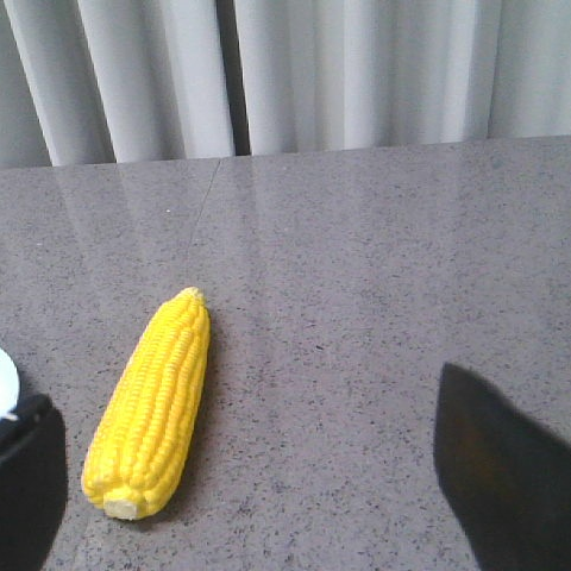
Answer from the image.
With the gripper as reference, the corn cob sits to the left.
Moving straight along its axis, the tool tip reaches the level of the corn cob after 155 millimeters.
Measured in the wrist cam image, the corn cob's vertical distance from the end effector's aim line is 117 millimeters down.
